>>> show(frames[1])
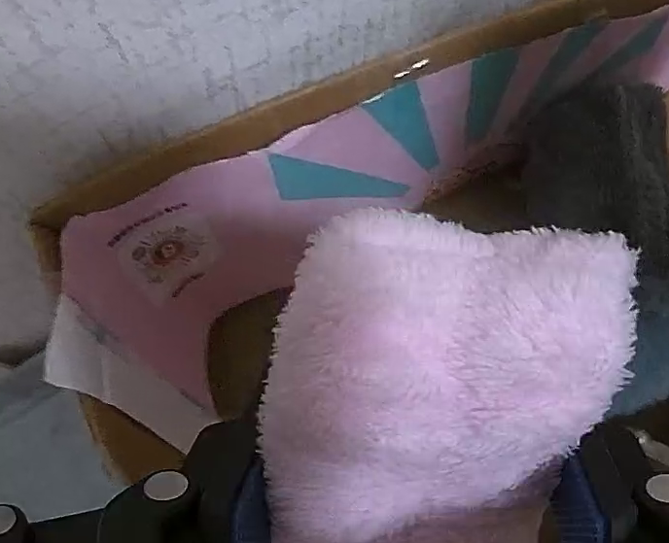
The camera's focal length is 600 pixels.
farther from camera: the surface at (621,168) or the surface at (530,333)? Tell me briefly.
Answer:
The surface at (621,168) lies farther out.
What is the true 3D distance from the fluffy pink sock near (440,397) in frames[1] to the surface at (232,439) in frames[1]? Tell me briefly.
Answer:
Roughly 35 mm in a straight line.
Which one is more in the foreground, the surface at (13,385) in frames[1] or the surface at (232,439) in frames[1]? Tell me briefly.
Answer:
Pretty sure it's the surface at (232,439) in frames[1].
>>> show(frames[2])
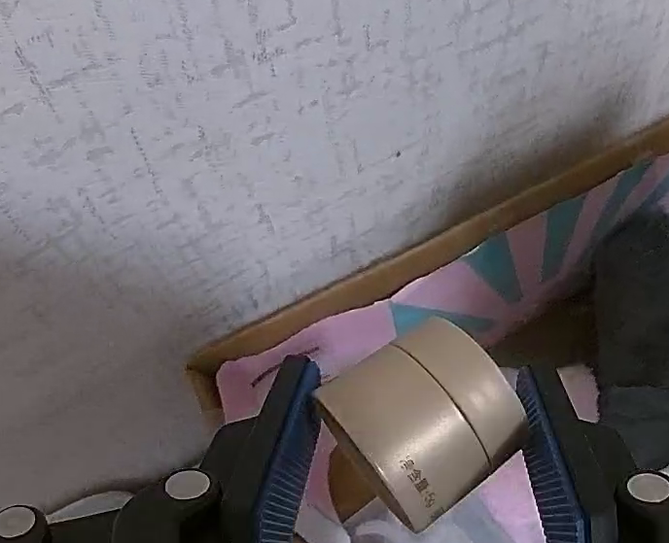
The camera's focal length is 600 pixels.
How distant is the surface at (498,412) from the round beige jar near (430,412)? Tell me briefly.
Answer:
I'd say 13 mm.
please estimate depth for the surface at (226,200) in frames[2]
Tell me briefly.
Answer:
The surface at (226,200) in frames[2] sits about 156 mm away.
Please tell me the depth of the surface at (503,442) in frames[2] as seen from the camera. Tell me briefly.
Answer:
About 105 mm.
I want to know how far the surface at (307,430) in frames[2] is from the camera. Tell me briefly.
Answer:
The depth is 111 mm.
